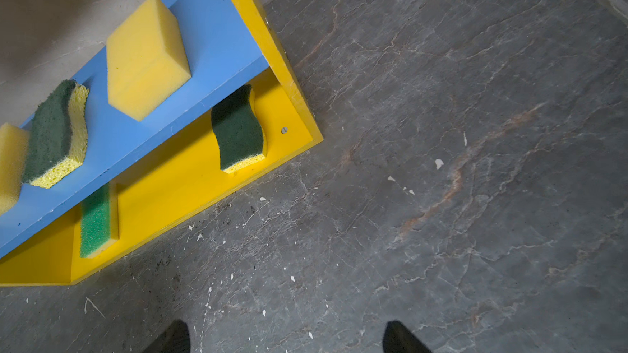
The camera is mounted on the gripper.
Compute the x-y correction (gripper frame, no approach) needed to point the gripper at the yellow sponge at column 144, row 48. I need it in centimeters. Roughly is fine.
12 centimeters left, 10 centimeters up
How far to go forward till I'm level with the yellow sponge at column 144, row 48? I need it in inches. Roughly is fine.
around 7 inches
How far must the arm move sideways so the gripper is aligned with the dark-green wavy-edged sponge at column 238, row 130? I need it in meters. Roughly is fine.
0.06 meters left
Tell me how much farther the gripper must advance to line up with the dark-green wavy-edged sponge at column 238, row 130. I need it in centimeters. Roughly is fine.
around 27 centimeters
